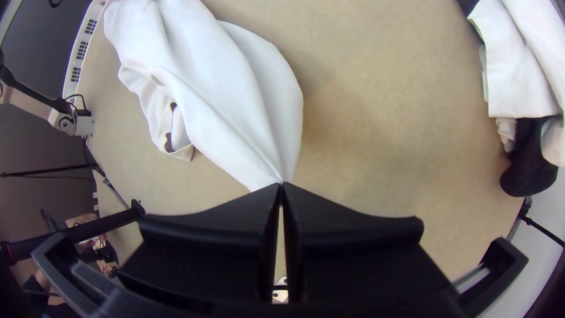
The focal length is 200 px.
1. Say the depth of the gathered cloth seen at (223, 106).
13.8 cm
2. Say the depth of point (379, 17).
18.3 cm
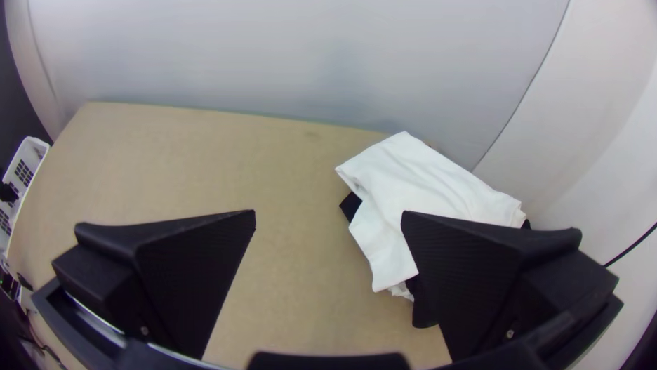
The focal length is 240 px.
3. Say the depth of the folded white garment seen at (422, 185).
34.8 cm
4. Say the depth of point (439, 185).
34.6 cm
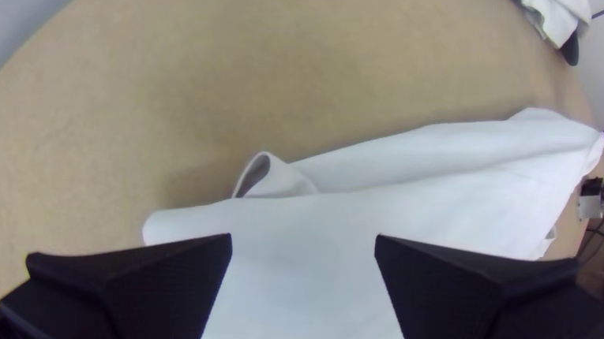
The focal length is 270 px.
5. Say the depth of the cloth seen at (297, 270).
19.9 cm
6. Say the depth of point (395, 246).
9.4 cm
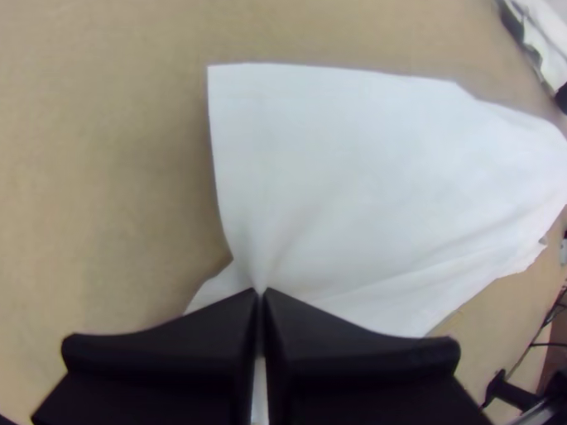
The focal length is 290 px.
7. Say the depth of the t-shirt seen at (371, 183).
20.4 cm
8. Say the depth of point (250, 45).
18.7 cm
